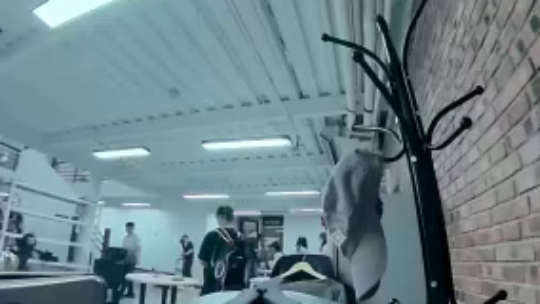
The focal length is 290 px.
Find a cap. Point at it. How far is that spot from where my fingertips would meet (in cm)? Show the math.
Where the fingertips would meet: pixel (248, 273), depth ≈ 10.7 cm
Cap: pixel (350, 194), depth ≈ 52.6 cm
Ahead = object depth - fingertip depth = 52.6 - 10.7 = 41.9 cm
Right of the fingertips ≈ 16.8 cm
Down from the fingertips ≈ 5.4 cm
Total distance = √(ahead² + right² + down²) = √(41.9² + 16.8² + 5.4²) = 45.5 cm
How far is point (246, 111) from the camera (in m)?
3.615
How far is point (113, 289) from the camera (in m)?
2.835
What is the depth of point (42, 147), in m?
3.936
